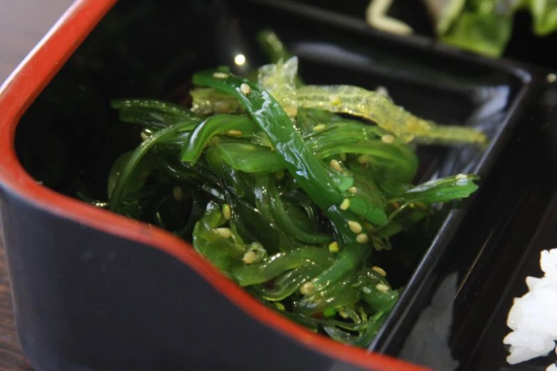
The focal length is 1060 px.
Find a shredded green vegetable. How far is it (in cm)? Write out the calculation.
Pixel: (287, 187)
Edge pixels: (113, 105), (417, 222)
Apparent span = sqrt((417 - 113)^2 + (222 - 105)^2) = 326 px
Real span ≈ 7.0 cm
Distance = focal length * real span / apparent span = 1060 * 7.0 / 326 = 22.8 cm
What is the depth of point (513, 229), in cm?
25.2
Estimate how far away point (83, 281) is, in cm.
20.4
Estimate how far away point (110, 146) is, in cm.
25.2
